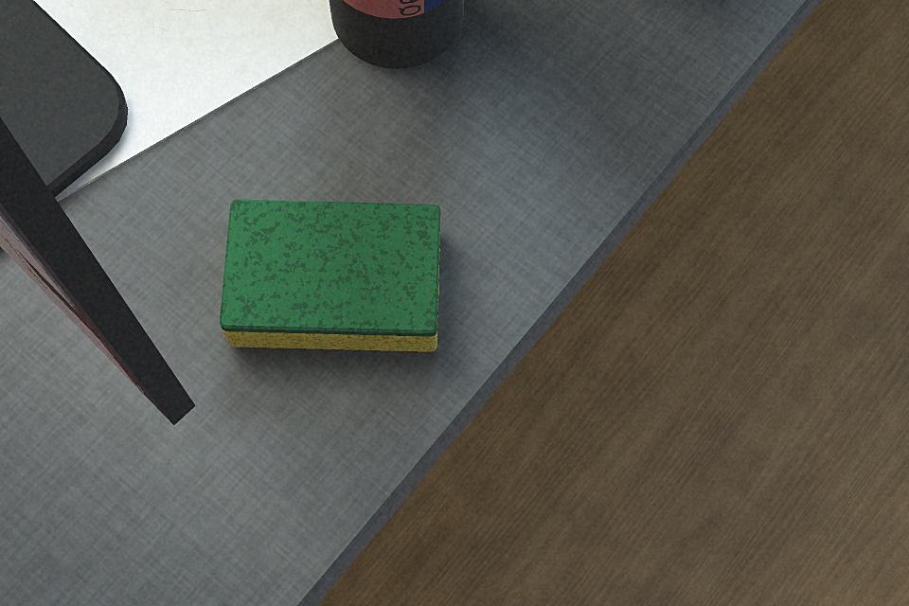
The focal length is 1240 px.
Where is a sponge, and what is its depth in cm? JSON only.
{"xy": [331, 276], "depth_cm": 49.1}
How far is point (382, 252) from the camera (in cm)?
49.5
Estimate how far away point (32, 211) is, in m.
0.217
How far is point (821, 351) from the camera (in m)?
1.174
